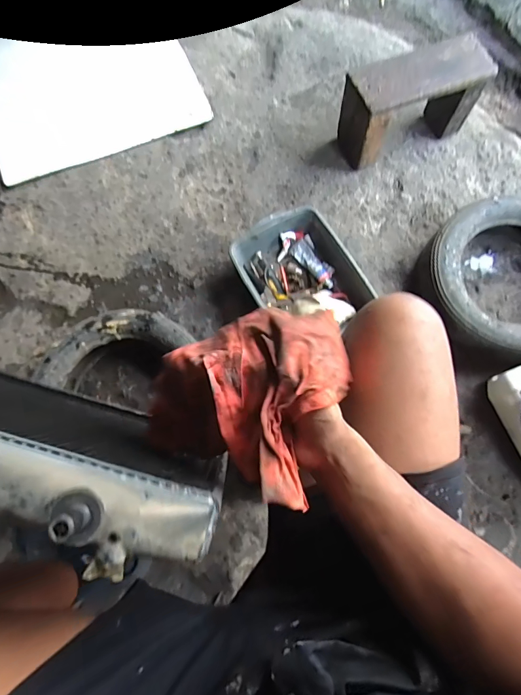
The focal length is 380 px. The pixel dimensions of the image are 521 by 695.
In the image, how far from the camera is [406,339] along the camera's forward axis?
1.392ft

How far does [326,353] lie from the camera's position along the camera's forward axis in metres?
0.376

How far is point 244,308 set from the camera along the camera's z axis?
1.007 m

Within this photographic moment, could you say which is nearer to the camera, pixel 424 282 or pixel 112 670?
pixel 112 670

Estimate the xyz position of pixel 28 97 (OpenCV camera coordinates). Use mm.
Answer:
(-667, -719, 1092)

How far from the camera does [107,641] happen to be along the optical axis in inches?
15.13

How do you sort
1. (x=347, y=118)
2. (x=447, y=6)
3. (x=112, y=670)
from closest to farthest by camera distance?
(x=112, y=670) < (x=347, y=118) < (x=447, y=6)

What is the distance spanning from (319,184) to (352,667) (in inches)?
38.68

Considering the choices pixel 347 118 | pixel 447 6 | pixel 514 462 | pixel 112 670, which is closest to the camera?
pixel 112 670

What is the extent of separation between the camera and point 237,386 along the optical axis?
0.380m

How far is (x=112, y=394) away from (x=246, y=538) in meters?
0.434

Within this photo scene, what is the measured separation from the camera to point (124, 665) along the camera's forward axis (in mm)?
366

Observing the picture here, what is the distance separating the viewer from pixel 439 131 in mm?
1010

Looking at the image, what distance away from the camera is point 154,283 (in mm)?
941

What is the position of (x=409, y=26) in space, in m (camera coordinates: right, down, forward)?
(0.494, -1.064, 1.259)

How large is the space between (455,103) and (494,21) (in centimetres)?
50.9

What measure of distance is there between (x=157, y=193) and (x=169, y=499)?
3.033 ft

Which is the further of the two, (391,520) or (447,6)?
(447,6)

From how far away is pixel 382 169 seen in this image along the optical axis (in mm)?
1010

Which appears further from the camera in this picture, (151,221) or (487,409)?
(151,221)

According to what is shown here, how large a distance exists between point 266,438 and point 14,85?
1329mm

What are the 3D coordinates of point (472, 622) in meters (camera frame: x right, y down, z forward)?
(0.163, 0.211, 0.291)

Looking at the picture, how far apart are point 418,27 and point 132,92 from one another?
0.956 m
